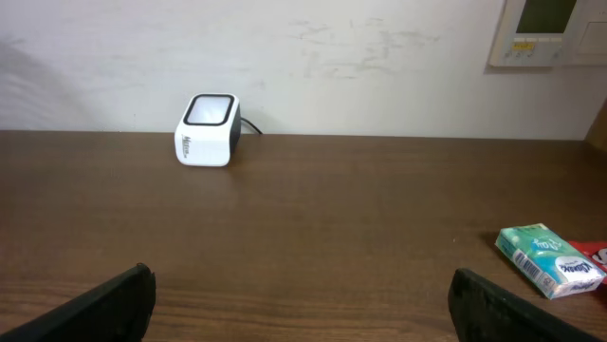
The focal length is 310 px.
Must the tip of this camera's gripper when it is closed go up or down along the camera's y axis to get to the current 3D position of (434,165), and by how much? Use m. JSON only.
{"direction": "up", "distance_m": 0.042}

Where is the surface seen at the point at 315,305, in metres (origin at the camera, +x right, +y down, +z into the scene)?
(0.013, 0.124, 0.282)

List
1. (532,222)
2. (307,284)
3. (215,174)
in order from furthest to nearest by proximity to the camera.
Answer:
(215,174)
(532,222)
(307,284)

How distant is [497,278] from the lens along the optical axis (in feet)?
1.016

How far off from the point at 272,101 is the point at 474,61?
38.4 cm

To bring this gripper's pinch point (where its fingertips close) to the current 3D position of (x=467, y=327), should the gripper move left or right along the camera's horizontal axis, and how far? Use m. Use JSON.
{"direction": "right", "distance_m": 0.047}

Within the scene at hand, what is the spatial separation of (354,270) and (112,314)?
273 mm

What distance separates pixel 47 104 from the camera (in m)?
0.627

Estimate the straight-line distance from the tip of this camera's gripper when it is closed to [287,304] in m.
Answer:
0.208

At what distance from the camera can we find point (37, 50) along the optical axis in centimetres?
57.7

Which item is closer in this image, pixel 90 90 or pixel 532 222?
pixel 532 222

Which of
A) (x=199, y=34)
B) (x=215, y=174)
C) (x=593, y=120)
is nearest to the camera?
(x=215, y=174)

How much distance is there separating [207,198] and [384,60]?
0.398 meters

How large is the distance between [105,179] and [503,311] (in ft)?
1.758

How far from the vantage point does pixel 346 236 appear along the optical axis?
365mm

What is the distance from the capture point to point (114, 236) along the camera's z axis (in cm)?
36.2

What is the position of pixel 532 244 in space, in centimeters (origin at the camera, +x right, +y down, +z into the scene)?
(23.6, 7.6, 31.1)

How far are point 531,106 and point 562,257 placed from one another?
16.61 inches

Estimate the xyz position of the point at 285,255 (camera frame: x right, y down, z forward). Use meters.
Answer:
(-0.017, 0.093, 0.336)

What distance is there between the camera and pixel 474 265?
32.4 centimetres

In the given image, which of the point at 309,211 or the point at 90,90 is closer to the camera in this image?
the point at 309,211

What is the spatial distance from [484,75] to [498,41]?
61 mm

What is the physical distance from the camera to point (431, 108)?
23.92 inches

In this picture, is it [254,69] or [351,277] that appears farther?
[254,69]

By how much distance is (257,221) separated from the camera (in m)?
0.387

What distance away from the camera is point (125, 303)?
0.080 metres

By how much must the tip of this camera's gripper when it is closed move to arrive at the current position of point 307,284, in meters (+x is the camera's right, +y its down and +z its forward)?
(0.007, 0.078, 0.208)
